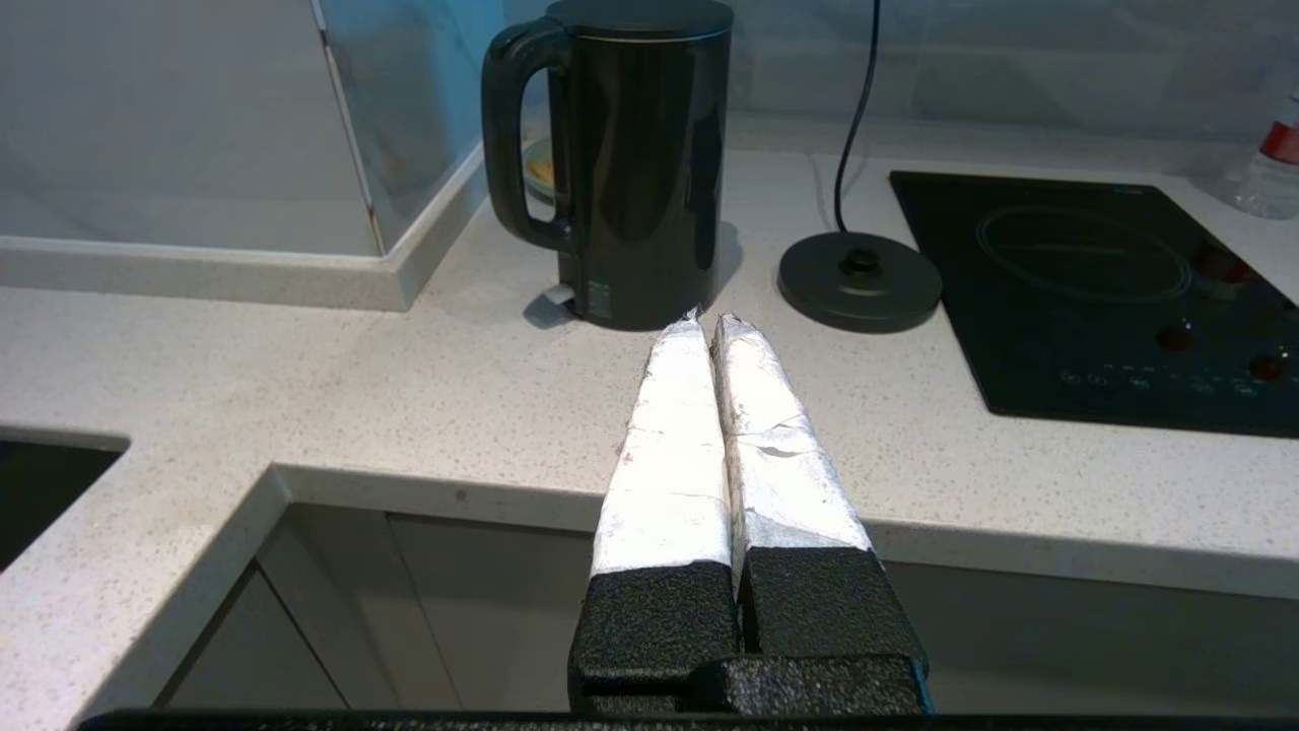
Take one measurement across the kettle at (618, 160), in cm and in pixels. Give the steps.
True size ≈ 17.3 cm
Endpoints: (484, 151), (721, 167)
Size in the image = sqrt((721 - 484)^2 + (167 - 151)^2) = 238 px
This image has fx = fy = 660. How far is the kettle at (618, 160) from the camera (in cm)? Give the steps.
Distance = focal length * true size / size in the image = 660 * 17.3 / 238 = 48.0 cm
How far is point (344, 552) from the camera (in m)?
0.518
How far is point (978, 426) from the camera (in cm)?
45.3
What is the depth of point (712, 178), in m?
0.496
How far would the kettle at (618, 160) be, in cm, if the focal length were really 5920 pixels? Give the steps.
Distance = focal length * true size / size in the image = 5920 * 17.3 / 238 = 430.3 cm
